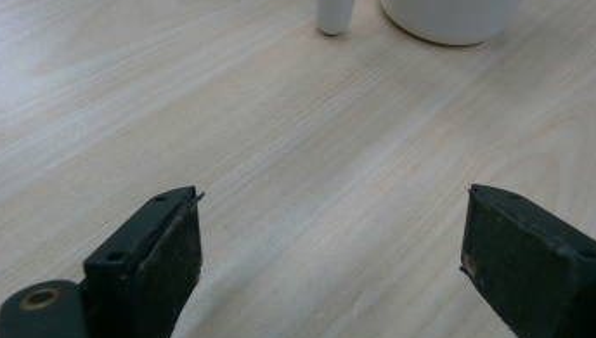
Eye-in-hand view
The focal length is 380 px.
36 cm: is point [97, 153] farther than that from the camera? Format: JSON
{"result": false}
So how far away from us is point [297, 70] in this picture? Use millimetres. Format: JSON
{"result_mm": 178}
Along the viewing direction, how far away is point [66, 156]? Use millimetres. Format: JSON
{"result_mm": 144}
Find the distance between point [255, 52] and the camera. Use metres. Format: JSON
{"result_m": 0.183}
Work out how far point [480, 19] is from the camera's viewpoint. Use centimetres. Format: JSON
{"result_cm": 18.0}
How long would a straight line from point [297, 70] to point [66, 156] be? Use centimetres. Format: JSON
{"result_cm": 10.3}
